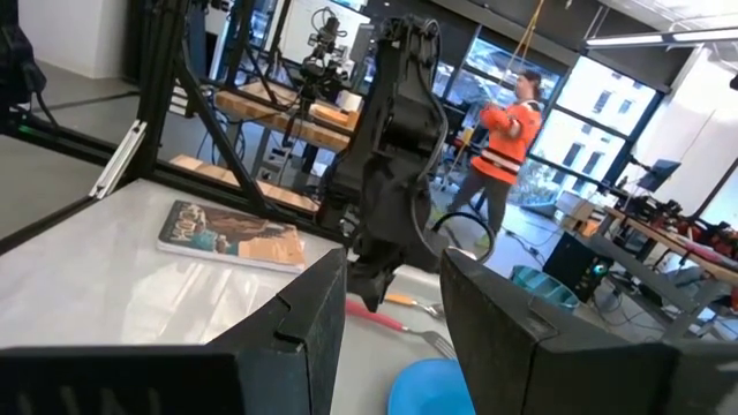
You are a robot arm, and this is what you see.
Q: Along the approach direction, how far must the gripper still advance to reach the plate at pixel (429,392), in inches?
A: 9.9 in
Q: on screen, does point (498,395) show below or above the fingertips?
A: below
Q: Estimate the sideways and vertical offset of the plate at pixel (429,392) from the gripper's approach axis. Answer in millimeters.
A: right: 66 mm, then down: 318 mm
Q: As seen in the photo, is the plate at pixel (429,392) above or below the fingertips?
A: below
